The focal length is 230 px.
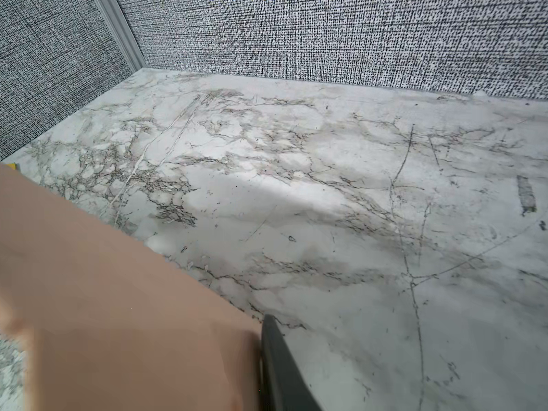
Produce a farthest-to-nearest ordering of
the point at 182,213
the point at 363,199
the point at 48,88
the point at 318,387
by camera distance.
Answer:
the point at 48,88
the point at 182,213
the point at 363,199
the point at 318,387

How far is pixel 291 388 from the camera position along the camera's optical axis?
0.207 feet

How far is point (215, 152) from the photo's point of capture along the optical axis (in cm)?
34.4

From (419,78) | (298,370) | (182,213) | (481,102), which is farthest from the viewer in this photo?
(419,78)

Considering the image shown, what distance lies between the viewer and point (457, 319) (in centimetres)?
18.5

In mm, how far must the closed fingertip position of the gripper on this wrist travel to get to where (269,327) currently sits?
14

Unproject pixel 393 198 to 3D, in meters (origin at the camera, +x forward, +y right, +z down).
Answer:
(0.250, 0.117, -0.007)

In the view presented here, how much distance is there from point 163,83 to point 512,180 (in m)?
0.658

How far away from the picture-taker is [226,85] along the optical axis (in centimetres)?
48.0

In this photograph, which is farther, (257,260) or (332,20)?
(332,20)

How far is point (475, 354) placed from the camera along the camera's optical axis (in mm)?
173

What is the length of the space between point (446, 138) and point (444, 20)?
142 millimetres

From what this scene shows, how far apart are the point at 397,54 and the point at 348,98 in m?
0.080

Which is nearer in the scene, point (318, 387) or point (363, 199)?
point (318, 387)

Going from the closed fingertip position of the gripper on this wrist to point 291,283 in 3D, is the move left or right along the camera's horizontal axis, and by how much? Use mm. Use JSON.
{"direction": "right", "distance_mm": 26}

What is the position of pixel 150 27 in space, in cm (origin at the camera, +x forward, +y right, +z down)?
(56.3, -33.0, -44.3)

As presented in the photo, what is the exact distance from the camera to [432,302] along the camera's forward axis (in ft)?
0.631

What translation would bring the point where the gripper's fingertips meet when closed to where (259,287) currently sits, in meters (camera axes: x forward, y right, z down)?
(0.120, -0.003, 0.023)

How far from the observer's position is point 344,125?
1.092 ft

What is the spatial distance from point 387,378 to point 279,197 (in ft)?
0.562

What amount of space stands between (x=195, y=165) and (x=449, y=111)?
1.123ft

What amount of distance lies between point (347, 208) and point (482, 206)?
0.367 ft

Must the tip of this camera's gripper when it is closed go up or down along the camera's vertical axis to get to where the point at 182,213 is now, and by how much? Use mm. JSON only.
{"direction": "up", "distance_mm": 38}

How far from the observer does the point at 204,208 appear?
282 millimetres

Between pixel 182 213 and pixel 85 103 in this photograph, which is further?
pixel 85 103

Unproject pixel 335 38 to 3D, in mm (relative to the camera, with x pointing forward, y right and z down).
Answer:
(379, 96, -251)

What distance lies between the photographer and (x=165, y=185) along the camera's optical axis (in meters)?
0.320
